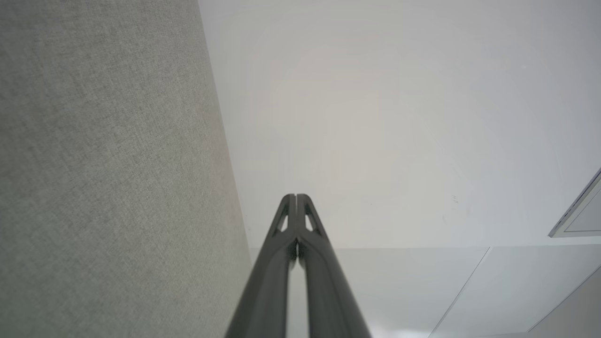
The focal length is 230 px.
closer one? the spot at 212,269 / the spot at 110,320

spot at 110,320

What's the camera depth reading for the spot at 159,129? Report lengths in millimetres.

195

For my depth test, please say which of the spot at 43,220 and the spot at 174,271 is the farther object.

spot at 174,271

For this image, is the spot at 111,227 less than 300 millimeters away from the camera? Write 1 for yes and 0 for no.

1

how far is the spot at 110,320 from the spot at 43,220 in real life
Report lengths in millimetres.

83

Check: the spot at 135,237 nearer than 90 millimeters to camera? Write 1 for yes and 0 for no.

0

